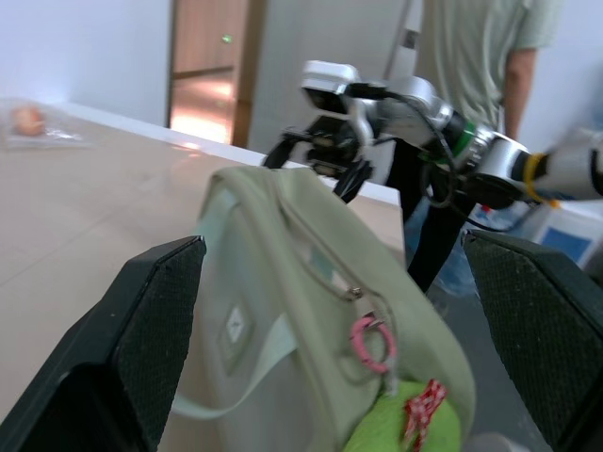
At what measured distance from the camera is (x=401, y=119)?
0.393 m

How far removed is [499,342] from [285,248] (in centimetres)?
14.9

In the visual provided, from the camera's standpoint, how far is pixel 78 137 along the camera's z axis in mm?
645

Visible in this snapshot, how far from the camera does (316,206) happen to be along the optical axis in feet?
0.810

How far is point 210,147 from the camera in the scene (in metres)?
0.775

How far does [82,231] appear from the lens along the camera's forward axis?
424 millimetres

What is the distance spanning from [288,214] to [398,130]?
224 millimetres

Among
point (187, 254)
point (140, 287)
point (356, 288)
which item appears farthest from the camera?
point (356, 288)

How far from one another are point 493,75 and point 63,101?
3.677ft

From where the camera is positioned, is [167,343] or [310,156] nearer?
[167,343]

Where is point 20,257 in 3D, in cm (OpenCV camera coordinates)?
(-28.2, 3.1, 36.6)

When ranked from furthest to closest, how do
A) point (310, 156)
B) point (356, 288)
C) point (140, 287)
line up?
point (310, 156)
point (356, 288)
point (140, 287)

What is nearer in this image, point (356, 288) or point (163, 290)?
point (163, 290)

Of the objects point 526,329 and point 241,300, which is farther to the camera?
point 241,300

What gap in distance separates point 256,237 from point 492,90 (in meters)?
1.105

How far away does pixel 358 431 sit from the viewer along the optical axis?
0.160 m

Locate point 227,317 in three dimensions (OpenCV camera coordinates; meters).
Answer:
(-0.050, 0.061, 0.248)

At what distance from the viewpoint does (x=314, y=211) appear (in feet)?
0.802

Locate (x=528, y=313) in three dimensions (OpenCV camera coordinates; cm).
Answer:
(4.5, 1.7, 7.3)

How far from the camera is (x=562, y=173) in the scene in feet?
1.236

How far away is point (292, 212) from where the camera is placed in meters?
0.243

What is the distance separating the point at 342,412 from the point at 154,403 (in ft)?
0.387

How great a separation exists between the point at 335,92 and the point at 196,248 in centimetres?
27.1
